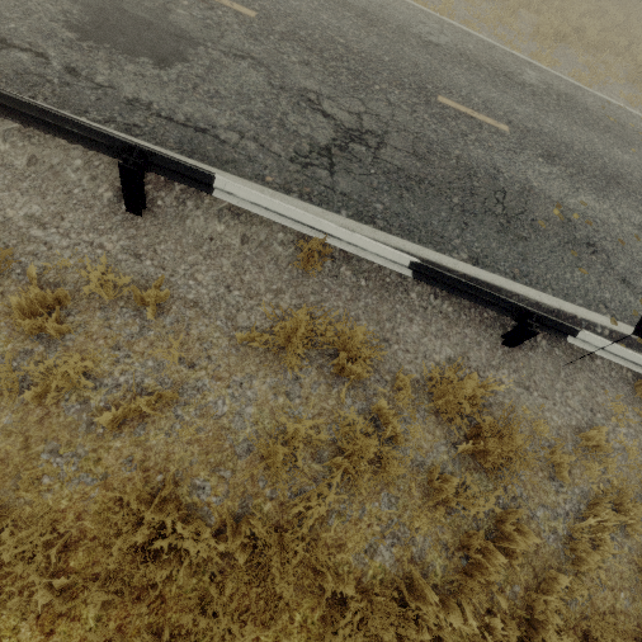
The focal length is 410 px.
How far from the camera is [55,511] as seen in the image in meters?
3.56

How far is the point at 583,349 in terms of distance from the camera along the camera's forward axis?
5.71 m

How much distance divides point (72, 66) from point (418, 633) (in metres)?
7.41

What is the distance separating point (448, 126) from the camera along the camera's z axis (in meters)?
6.86

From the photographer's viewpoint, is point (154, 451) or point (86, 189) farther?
point (86, 189)

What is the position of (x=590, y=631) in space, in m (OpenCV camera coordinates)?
(2.78, 3.17, 4.16)

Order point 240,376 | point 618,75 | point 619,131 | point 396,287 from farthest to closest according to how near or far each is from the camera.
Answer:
point 618,75, point 619,131, point 396,287, point 240,376

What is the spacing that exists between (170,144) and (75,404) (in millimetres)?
3295

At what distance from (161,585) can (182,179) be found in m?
3.87

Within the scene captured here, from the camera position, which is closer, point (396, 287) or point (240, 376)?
point (240, 376)

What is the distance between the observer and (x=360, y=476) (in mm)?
4187

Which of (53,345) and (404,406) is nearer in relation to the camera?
(53,345)

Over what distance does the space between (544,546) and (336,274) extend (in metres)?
3.84

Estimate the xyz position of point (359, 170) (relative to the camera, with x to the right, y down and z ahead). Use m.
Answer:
(0.59, -2.22, 5.84)

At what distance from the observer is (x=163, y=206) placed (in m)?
4.94

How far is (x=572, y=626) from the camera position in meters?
4.17

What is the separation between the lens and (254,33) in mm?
6518

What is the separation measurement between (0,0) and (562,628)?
9.86 meters

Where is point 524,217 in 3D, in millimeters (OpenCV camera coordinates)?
(3359, -1707, 6361)

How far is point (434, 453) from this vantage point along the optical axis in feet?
14.7

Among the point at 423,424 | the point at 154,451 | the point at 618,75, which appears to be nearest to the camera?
the point at 154,451

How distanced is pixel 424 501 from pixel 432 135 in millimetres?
5620

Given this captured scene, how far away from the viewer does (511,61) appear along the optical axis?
8.89 meters
